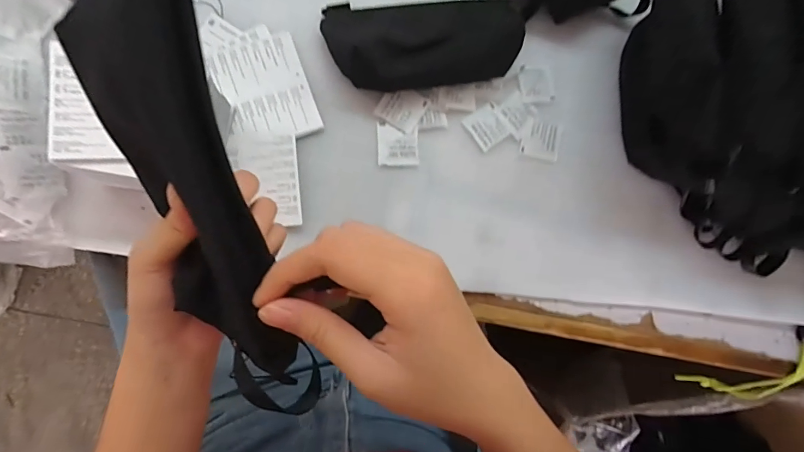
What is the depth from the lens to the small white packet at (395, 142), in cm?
41.0
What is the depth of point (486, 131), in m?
0.424
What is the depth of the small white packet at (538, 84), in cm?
43.3
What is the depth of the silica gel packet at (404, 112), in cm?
41.2
